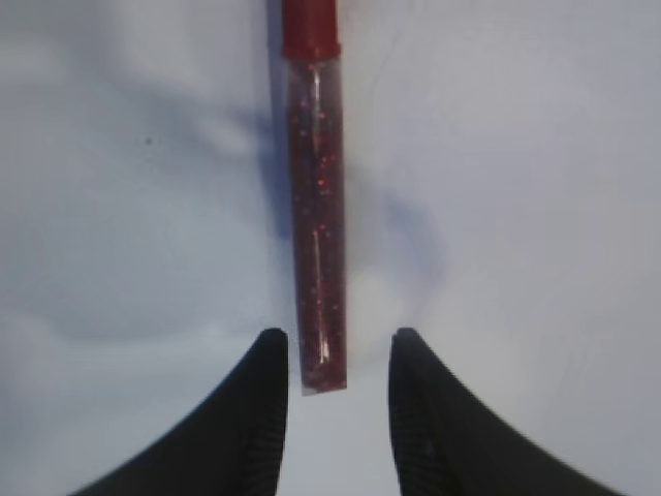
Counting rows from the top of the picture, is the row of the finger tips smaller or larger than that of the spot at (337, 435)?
smaller
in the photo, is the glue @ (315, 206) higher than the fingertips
yes
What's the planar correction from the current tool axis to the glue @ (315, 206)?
0.2 inches to the left / 1.3 inches up
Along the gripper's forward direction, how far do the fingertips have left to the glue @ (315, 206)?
approx. 0.8 inches
